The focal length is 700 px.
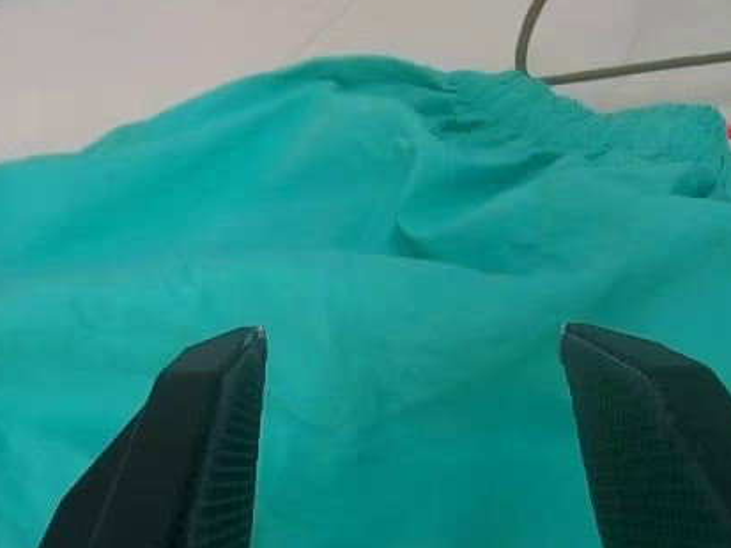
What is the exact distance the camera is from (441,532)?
15.7cm

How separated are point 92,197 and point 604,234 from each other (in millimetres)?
190

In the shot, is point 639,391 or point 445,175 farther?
point 445,175

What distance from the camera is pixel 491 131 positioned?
261 mm

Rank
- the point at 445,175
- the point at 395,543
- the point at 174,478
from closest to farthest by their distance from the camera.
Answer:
the point at 174,478 < the point at 395,543 < the point at 445,175

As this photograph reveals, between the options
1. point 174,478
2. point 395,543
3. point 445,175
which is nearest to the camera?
point 174,478

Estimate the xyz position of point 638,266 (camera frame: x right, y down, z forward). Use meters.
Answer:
(0.067, -0.002, 0.171)

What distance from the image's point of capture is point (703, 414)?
0.231 ft

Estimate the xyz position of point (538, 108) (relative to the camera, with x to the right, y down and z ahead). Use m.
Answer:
(0.064, -0.061, 0.261)

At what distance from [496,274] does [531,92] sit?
116 millimetres

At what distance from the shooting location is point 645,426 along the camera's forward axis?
2.96 inches

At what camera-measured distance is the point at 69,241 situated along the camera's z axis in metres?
0.26

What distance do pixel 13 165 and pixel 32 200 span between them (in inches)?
0.99

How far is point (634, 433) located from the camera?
3.08 inches

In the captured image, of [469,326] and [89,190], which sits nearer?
[469,326]

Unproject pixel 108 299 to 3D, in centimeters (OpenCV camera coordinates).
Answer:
(-7.6, 0.8, 20.5)

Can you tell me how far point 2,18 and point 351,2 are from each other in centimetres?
22.8

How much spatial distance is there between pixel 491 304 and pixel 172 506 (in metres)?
0.12

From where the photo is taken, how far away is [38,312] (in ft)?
0.70

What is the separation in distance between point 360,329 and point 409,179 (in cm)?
6.8

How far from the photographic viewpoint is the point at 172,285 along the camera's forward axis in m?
0.20

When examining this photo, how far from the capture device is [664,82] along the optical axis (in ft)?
0.99

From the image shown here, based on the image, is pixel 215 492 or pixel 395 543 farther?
pixel 395 543
